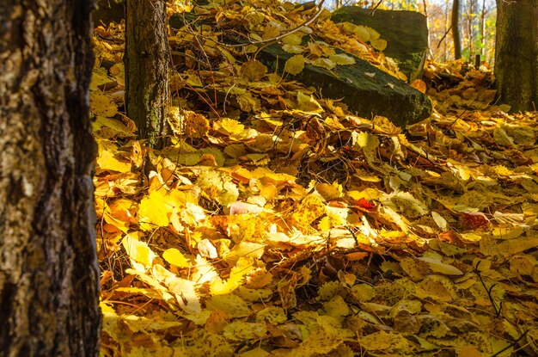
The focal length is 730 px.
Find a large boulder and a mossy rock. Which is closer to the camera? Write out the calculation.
Large boulder: pixel (357, 87), depth ≈ 209.0 cm
Mossy rock: pixel (394, 33), depth ≈ 290.1 cm
Comparison: 209.0 < 290.1
Closer: large boulder
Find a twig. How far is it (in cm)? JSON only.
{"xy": [488, 291], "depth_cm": 138.7}
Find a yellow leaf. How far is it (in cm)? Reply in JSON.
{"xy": [233, 278], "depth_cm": 134.1}
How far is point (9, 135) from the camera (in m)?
0.932
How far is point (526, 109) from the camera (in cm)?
274.3
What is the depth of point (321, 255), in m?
1.420
